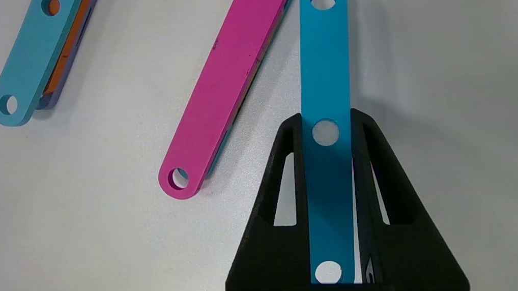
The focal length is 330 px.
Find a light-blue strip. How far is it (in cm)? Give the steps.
Pixel: (324, 62)
Endpoints: (302, 130), (350, 128)
Apparent span = sqrt((350 - 302)^2 + (130 - 128)^2) = 48 px
True span: about 1.8 cm
Depth = focal length * true span / apparent span = 330 * 1.8 / 48 = 12.4 cm
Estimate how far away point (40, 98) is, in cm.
15.7
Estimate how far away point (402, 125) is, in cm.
14.1
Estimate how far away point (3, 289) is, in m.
0.174
